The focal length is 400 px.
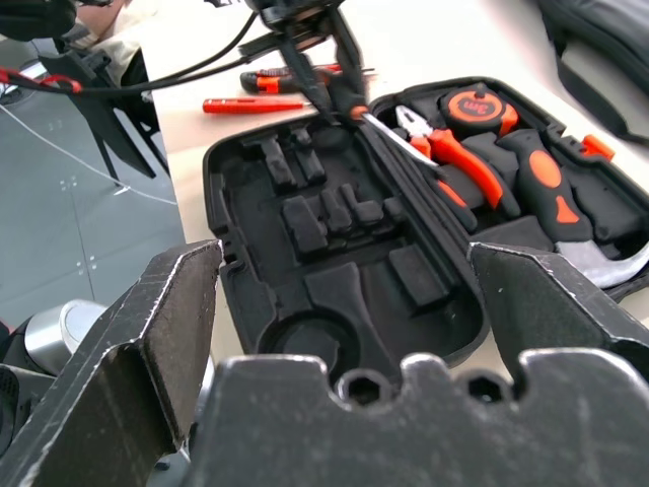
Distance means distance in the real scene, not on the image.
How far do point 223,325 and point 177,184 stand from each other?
0.158 m

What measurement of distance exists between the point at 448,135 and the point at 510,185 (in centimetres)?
6.3

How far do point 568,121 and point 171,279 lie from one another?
414mm

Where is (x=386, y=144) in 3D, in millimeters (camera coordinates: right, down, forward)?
(54, -76, 324)

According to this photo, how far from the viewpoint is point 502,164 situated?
0.304m

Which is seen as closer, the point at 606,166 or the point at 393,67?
the point at 606,166

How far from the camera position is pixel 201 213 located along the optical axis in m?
0.331

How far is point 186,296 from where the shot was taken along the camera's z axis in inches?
2.89

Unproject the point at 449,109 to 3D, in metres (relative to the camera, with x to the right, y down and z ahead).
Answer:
(0.114, -0.114, 0.352)

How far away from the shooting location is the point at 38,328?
38.2 centimetres

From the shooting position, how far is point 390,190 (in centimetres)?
30.0

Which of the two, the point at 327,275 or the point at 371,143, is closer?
the point at 327,275

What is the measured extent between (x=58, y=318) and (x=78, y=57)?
0.720 m

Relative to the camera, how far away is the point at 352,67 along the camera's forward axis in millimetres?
285

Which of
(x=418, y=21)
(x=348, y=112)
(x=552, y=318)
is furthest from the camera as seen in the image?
(x=418, y=21)

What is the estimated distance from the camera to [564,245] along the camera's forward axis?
0.840ft

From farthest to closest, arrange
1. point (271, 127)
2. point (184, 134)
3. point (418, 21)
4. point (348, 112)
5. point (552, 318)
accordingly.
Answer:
1. point (418, 21)
2. point (184, 134)
3. point (271, 127)
4. point (348, 112)
5. point (552, 318)

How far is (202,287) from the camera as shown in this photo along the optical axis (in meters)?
0.085

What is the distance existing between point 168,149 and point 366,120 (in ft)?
0.642

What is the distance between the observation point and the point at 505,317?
0.086m

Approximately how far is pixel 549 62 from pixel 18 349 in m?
0.620

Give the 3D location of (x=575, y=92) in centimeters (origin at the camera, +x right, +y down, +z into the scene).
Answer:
(25.3, -14.4, 39.6)

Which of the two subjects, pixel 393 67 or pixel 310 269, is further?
pixel 393 67
